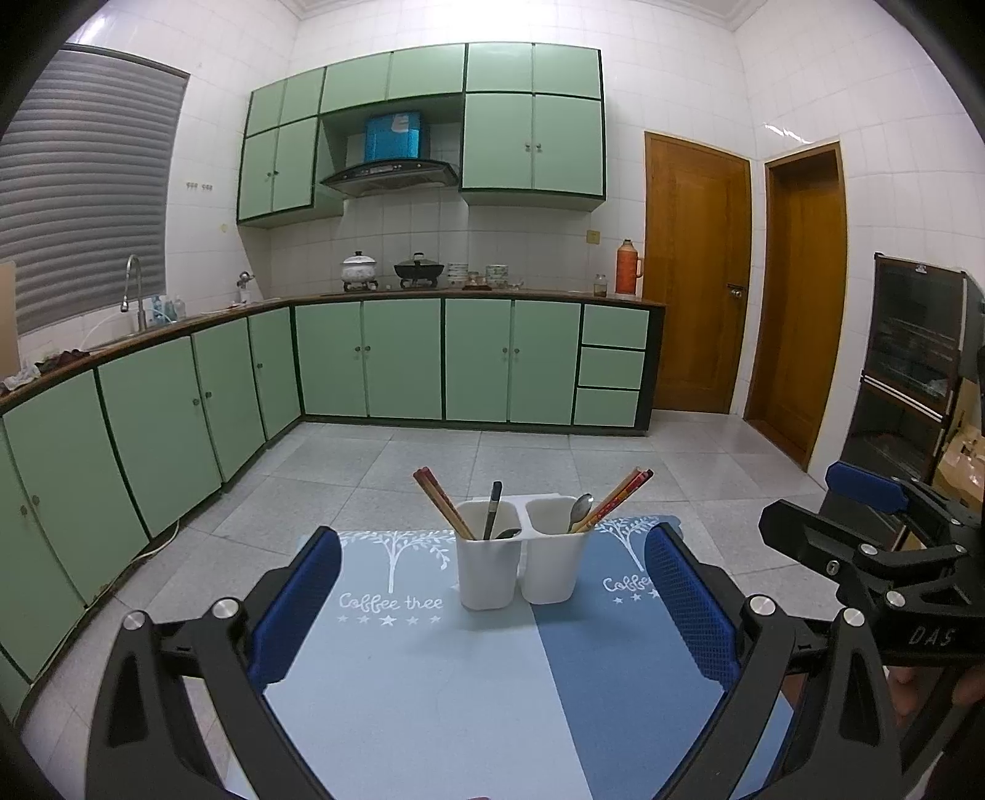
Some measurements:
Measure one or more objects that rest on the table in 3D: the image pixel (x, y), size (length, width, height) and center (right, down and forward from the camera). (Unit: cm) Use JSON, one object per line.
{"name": "white utensil holder", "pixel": [553, 556], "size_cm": [7.3, 6.8, 12.0], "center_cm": [6.3, 18.4, 42.0]}

